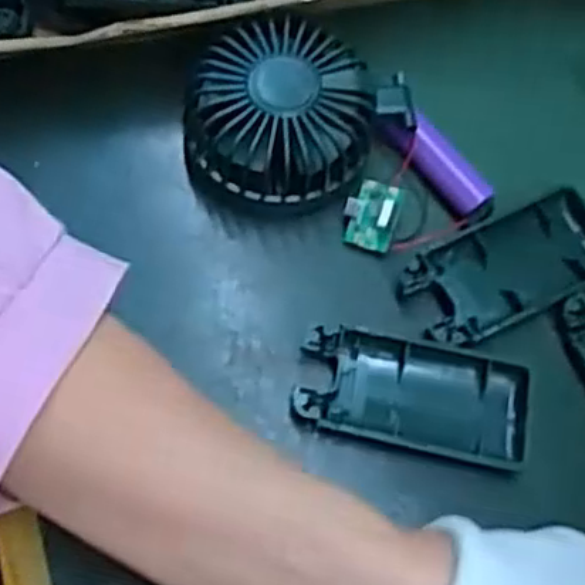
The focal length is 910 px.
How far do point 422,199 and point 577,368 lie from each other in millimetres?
97

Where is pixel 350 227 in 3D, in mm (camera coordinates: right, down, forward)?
(26, -30, 420)

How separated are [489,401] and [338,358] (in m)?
0.07

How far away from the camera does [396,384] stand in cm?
39.5

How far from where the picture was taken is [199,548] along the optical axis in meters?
0.30

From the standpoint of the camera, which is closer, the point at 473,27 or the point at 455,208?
the point at 455,208

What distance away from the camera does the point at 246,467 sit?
0.30 m

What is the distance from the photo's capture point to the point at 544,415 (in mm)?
401

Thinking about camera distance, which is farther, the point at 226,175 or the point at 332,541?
the point at 226,175

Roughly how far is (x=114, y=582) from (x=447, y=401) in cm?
15.5

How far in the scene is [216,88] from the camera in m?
0.40

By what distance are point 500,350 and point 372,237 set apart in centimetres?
7.2

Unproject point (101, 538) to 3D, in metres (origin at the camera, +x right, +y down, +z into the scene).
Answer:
(-0.065, 0.083, 0.312)

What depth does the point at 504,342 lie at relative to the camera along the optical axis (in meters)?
0.40

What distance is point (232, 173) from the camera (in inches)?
16.09

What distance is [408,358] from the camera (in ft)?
1.30

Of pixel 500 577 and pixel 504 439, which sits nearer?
pixel 500 577

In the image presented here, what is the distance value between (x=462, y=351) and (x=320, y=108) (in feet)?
0.39

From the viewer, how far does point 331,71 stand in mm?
403

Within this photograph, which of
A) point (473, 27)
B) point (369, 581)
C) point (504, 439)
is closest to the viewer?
point (369, 581)

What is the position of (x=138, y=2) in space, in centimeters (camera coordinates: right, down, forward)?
(-7.3, -13.8, 41.7)

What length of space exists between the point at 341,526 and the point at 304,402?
0.09m

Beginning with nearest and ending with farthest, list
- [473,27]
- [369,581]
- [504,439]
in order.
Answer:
[369,581]
[504,439]
[473,27]
